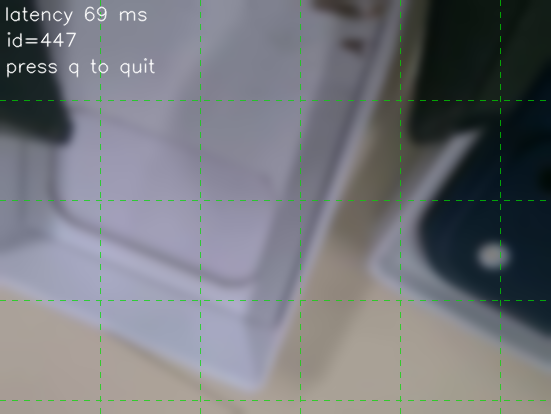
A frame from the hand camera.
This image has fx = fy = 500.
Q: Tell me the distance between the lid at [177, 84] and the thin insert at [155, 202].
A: Roughly 4.2 cm.
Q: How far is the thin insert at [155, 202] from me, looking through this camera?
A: Roughly 15.3 cm.
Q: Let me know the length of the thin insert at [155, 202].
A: Roughly 7.2 cm.
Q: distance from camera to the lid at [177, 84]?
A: Roughly 13.1 cm.
